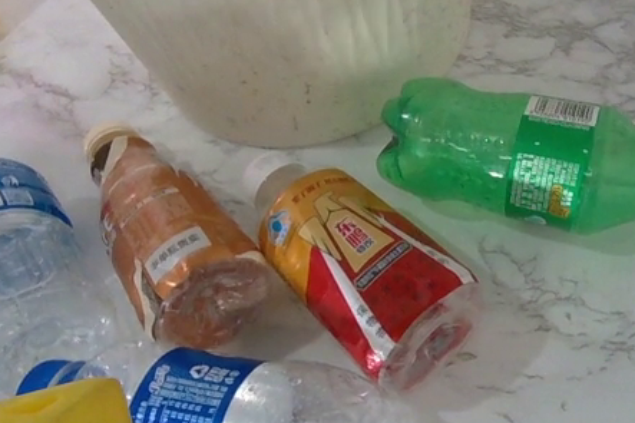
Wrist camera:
Looking from the camera, should the label 'the red-and-gold bottle at (x=360, y=268) is on the left of the blue-labelled bottle at (x=231, y=419)' be rejected?

yes

If I exchange the positions of the red-and-gold bottle at (x=360, y=268) and the blue-labelled bottle at (x=231, y=419), which way does the blue-labelled bottle at (x=231, y=419) travel in this photo, right or left?

right

Zoomed in at the top of this image and scrolling down, which of the red-and-gold bottle at (x=360, y=268) or the blue-labelled bottle at (x=231, y=419) comes into view first?

the red-and-gold bottle

